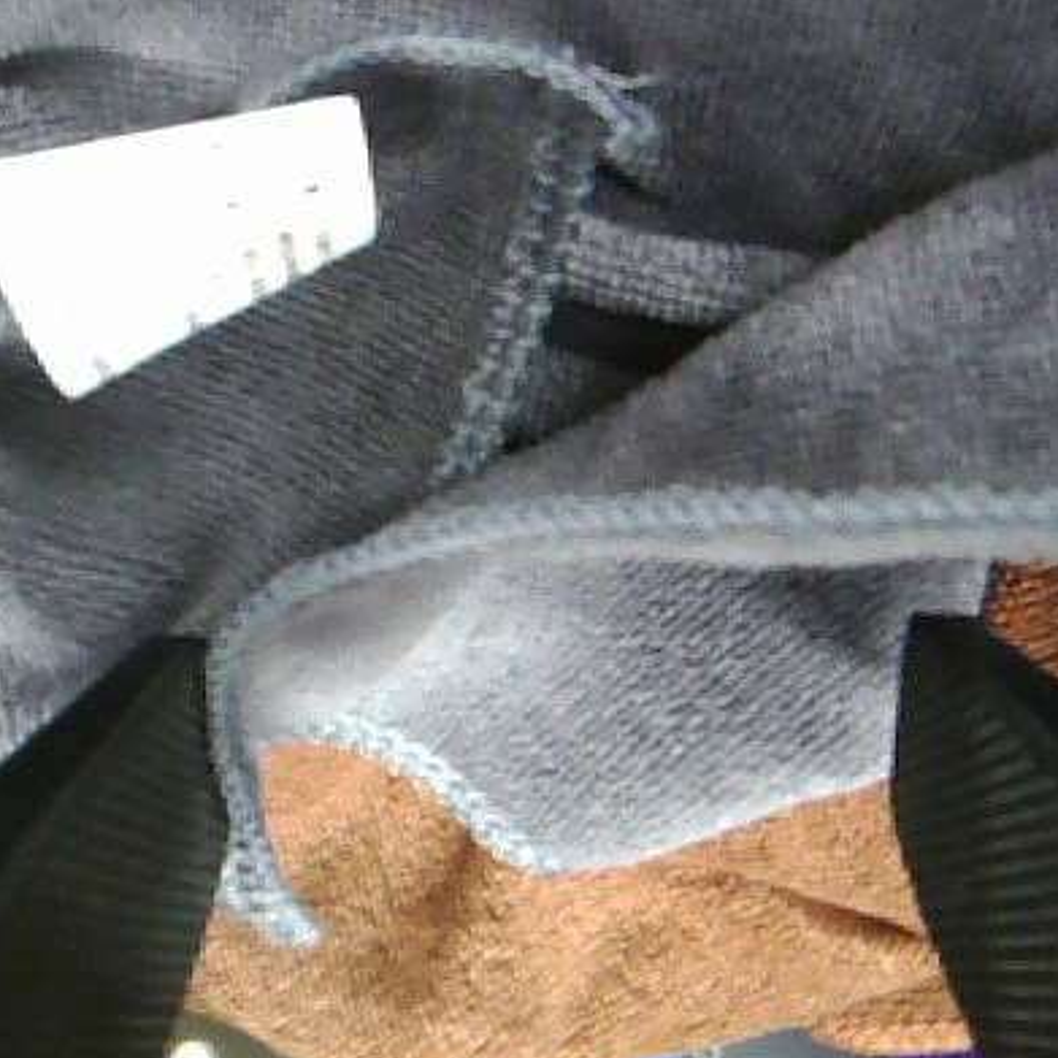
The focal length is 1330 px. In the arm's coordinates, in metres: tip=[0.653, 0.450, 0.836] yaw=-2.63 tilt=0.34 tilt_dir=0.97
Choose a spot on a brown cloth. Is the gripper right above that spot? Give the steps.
Brown cloth: pixel (464, 959)
Spot straight below the gripper: (604, 583)
Error right in the image ~ -0.014 m
Error up in the image ~ -0.058 m
Image right, in the arm's axes = (cos(yaw), sin(yaw)) = (cos(-2.63), sin(-2.63)) = (-0.872, -0.490)
Image up, in the arm's axes = (-sin(yaw), cos(yaw)) = (0.490, -0.872)
Move = error right * image right + error up * image up = -0.014 * (-0.872, -0.490) + (-0.058) * (0.490, -0.872) = (-0.016, 0.057) m
New position = tip + move = (0.653, 0.450) + (-0.016, 0.057) = (0.637, 0.507) m
Distance to move = sqrt((-0.016)**2 + 0.057**2) = 0.059 m
Lined up (within 0.02 m)? 0.059 >= 0.02, so no
